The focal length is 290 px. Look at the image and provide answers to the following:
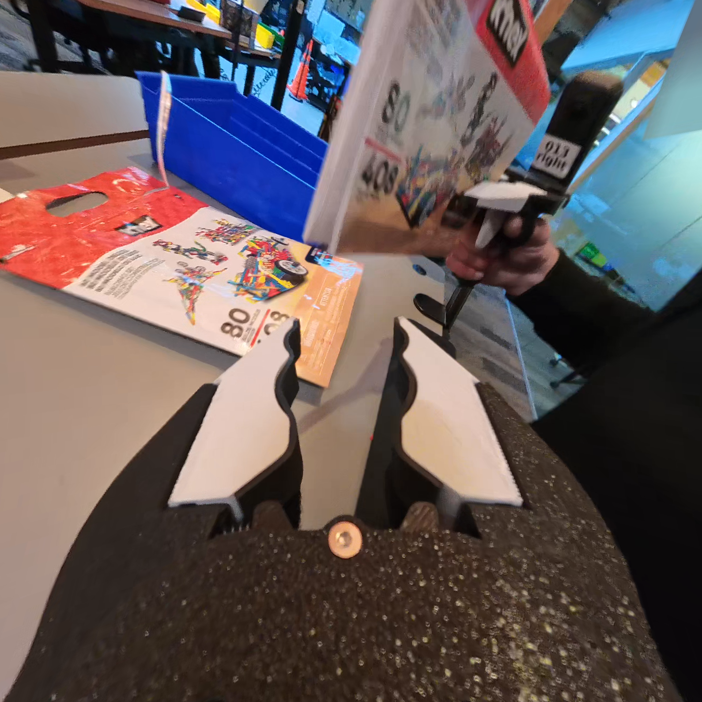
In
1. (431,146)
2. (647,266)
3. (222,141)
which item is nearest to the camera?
(431,146)

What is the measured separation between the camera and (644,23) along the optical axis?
363.1 cm

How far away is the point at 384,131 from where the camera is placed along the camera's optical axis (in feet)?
0.444

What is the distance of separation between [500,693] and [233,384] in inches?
3.33

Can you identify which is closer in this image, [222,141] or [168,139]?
[222,141]

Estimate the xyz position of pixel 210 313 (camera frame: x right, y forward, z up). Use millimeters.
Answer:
(-135, 282, 36)

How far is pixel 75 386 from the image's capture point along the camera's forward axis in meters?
0.223

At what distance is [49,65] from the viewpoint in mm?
1631

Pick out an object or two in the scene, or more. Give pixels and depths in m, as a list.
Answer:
- flat red-and-white plastic bag (171,265): 0.305 m
- grey worktop (76,399): 0.219 m
- blue bin (235,152): 0.390 m

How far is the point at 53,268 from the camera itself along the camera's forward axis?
0.260 m

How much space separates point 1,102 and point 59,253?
31.6 cm

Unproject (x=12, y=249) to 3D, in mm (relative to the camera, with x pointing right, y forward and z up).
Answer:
(-299, 260, 89)

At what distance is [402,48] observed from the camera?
117mm

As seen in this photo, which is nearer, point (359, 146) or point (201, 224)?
point (359, 146)

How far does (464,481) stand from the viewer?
6.4 cm

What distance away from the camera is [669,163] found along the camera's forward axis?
231.1 centimetres

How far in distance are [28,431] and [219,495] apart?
231 millimetres

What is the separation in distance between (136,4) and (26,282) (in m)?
2.445
